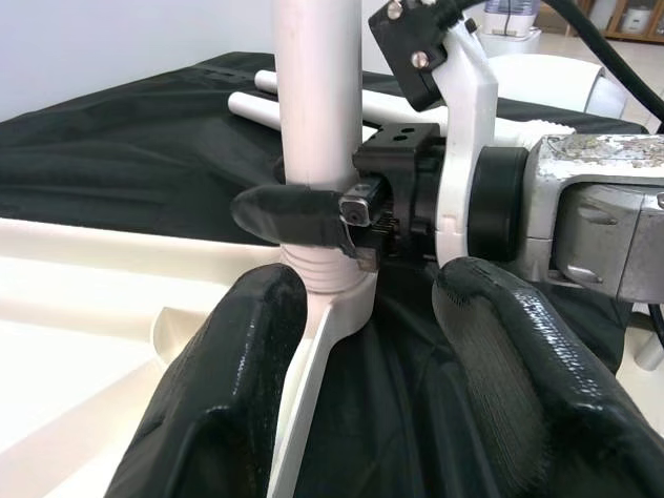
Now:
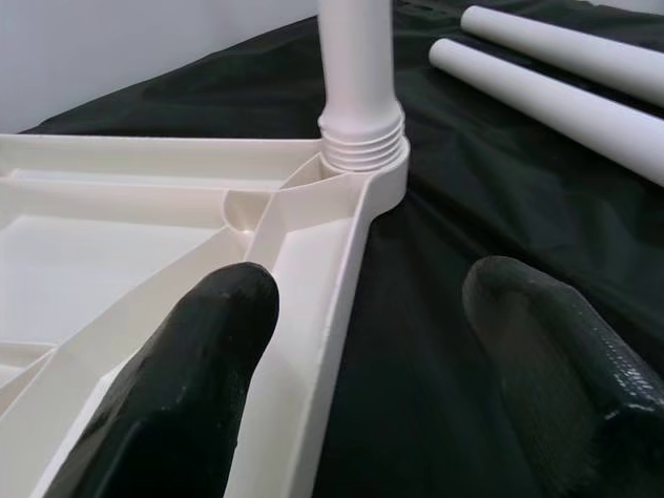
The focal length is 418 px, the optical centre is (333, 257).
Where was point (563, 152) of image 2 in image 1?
hidden
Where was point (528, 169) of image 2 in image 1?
hidden
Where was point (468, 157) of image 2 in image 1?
[261, 161]
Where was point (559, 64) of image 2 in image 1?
hidden
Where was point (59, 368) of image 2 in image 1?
out of view
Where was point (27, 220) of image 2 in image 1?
out of view
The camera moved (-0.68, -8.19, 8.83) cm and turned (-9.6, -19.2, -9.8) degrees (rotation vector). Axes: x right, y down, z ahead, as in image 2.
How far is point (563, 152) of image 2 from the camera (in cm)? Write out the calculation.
Same point in image 1: hidden, so can't triangulate
Depth: about 25.4 cm
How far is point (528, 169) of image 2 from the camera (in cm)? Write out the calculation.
Same point in image 1: hidden, so can't triangulate
Depth: about 24.4 cm
